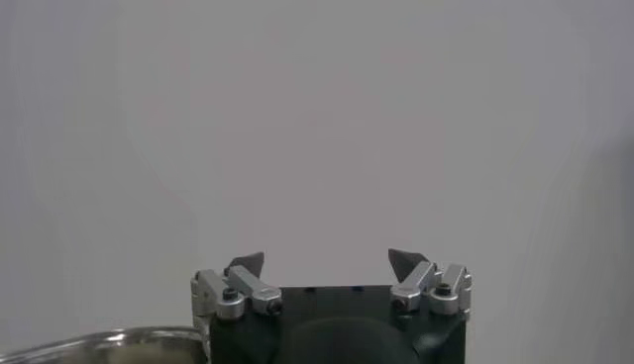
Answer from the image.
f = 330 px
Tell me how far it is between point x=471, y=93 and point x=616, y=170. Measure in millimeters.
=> 278 mm
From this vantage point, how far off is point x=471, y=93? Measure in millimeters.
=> 569 mm
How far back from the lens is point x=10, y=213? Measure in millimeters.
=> 584 mm
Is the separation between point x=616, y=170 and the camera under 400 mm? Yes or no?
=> No
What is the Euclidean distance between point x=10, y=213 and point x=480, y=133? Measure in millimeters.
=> 851 mm
